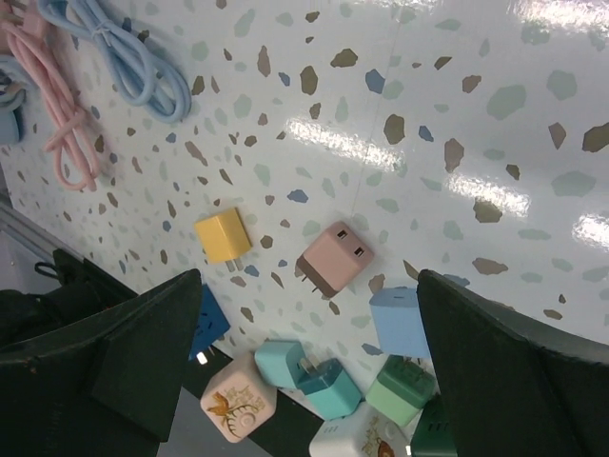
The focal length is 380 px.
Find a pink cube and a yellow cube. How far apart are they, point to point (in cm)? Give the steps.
Pink cube: pixel (333, 259), depth ≈ 27.7 cm
Yellow cube: pixel (224, 235), depth ≈ 33.1 cm
Gap in the image plane ≈ 9.5 cm
Depth gap = 33.1 - 27.7 = 5.4 cm
Straight-line distance = √(gap in the image plane² + depth gap²) = √(9.5² + 5.4²) = 10.9 cm
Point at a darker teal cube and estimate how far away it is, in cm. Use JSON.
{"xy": [328, 387], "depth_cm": 33.2}
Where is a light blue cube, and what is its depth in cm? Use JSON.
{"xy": [400, 322], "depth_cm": 26.5}
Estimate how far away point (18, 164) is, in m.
0.559
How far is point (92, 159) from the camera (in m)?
0.403
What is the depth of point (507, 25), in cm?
19.4
